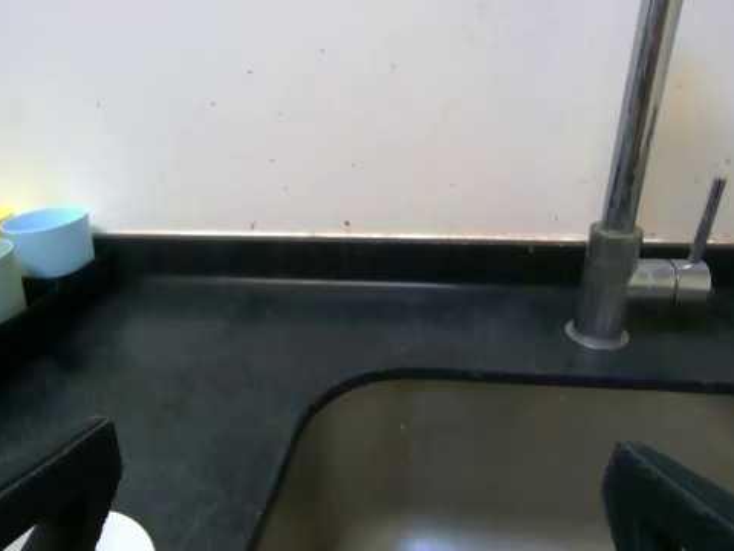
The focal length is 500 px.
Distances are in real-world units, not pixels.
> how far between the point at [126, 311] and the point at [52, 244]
approx 90 millimetres
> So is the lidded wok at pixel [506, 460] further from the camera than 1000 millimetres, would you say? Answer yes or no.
I can't find the lidded wok in this picture.
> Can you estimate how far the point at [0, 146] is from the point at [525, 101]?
Best guess: 525 millimetres.
